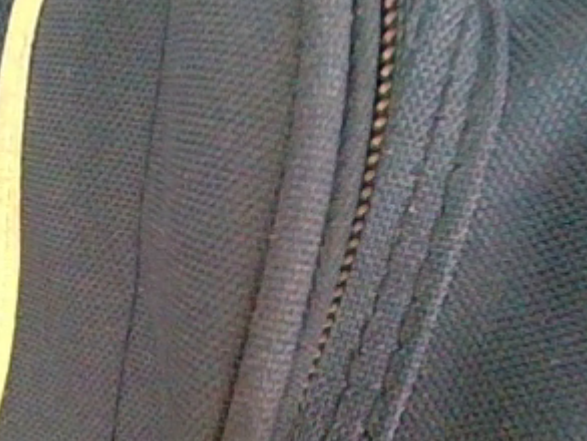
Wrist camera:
Input: what is distance of the surface at <95, 177> to the camera
Use cm. Reply in plain English.
Output: The distance from the camera to the surface at <95, 177> is 11.3 centimeters.
Input: Is the surface at <561, 81> less than 22 centimeters away from where the picture was taken? Write 1 for yes and 0 for no.
Output: 1
Input: how far apart the surface at <561, 81> and the surface at <95, 177>
Use cm. Reply in plain English.
Output: The estimated distance from the surface at <95, 177> to the surface at <561, 81> is 6.2 centimeters.
Input: Please report the distance between the lens and the surface at <231, 361>. Use cm. Reply in plain English.
Output: Looking through the camera, the surface at <231, 361> is about 8.5 centimeters away.
Input: What depth does the camera see the surface at <343, 317> at in cm? Reply in plain English.
Output: The distance between the camera and the surface at <343, 317> comes out to 8.8 centimeters.
